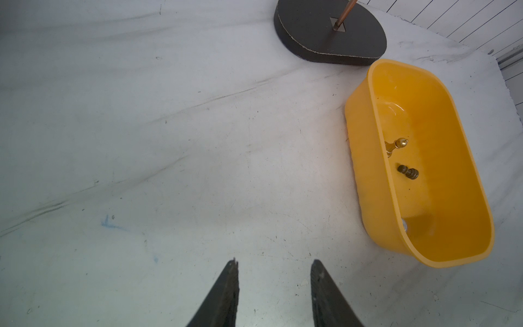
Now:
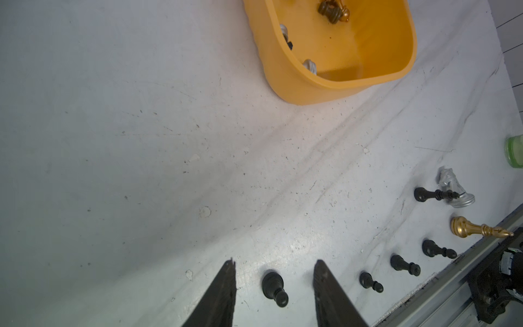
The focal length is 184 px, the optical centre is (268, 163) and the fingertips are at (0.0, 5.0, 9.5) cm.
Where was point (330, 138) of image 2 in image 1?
[405, 280]
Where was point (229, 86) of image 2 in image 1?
[334, 222]
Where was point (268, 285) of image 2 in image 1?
out of view
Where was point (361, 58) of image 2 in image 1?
[434, 210]
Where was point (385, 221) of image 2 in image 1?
out of view
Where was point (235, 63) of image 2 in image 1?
[340, 204]
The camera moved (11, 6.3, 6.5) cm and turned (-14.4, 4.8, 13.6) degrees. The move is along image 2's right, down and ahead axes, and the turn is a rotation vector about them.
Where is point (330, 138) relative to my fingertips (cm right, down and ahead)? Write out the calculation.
Match in image 1: (405, 280)
Lens distortion: small
Corrected for the turn = (405, 280) rotated by (14.4, -4.8, -13.6) degrees = (386, 192)
Shift in x = 386 − 330 = 56 px
Pixels from centre = 386 − 268 = 118 px
Depth = (focal length × move right − pixels from centre × move ahead) / shift = (184 × 11 − 118 × 6.5) / 56 = (2024 − 767) / 56 = 1257 / 56 = 22.4 cm
Right of the camera ≈ 7.5 cm
Down from the camera ≈ -2.8 cm
Offset = (right, down, depth) − fingertips = (7.5, -2.8, 22.4) − (0.0, 5.0, 9.5) = (7.5, -7.8, 12.9) cm
Would the fingertips close on that exact spot? no
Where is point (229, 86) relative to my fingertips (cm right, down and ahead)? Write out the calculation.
Match in image 1: (334, 222)
Lens distortion: small
Corrected for the turn = (334, 222) rotated by (14.4, -4.8, -13.6) degrees = (321, 159)
Shift in x = 321 − 229 = 92 px
Pixels from centre = 321 − 268 = 53 px
Depth = (focal length × move right − pixels from centre × move ahead) / shift = (184 × 11 − 53 × 6.5) / 92 = (2024 − 344.5) / 92 = 1679.5 / 92 = 18.3 cm
Right of the camera ≈ -3.9 cm
Down from the camera ≈ -7.2 cm
Offset = (right, down, depth) − fingertips = (-3.9, -7.2, 18.3) − (0.0, 5.0, 9.5) = (-3.9, -12.2, 8.8) cm
Would the fingertips close on that exact spot? no
